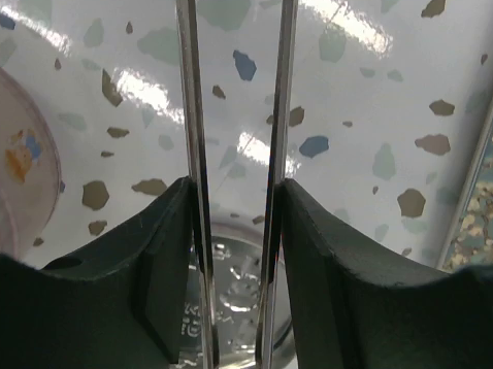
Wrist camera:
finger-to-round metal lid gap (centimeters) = 9.7
